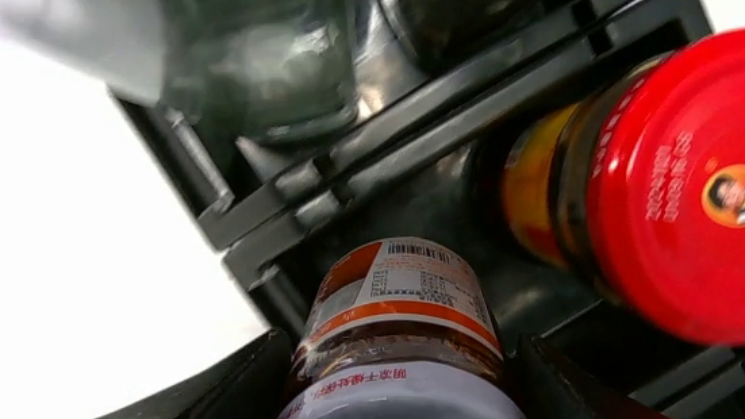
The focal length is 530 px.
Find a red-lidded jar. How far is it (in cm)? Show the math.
Pixel: (695, 188)
Edges: (680, 52), (680, 335)
Apparent size = 335 - 52 = 283 px
Real size: about 5.8 cm
Depth = focal length * real size / apparent size = 530 * 5.8 / 283 = 10.9 cm
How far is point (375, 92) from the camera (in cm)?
22.0
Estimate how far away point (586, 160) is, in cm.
11.5
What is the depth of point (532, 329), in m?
0.251
